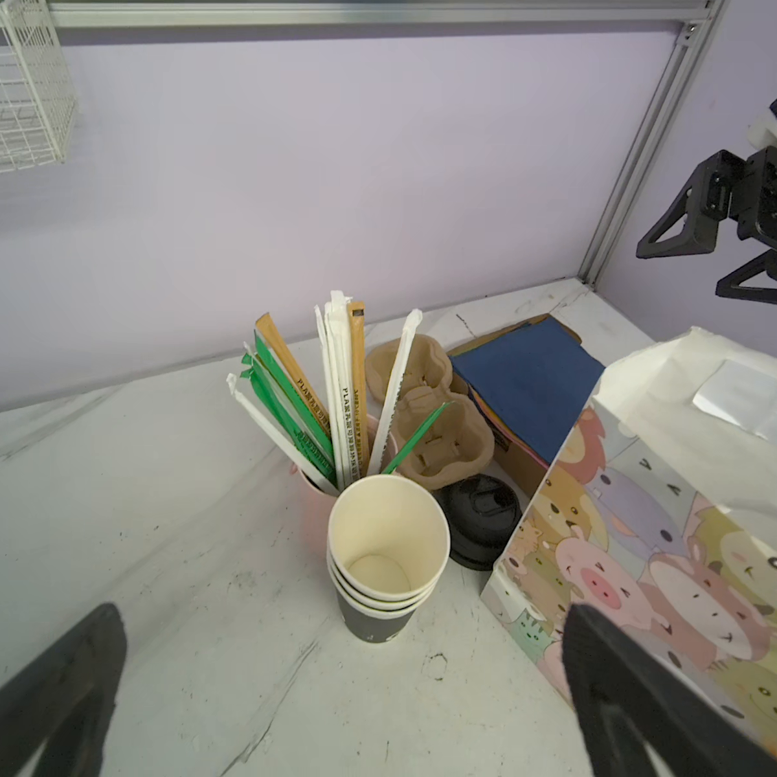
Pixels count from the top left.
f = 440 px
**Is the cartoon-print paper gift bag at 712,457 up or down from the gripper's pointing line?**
down

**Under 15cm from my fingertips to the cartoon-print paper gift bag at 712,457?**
no

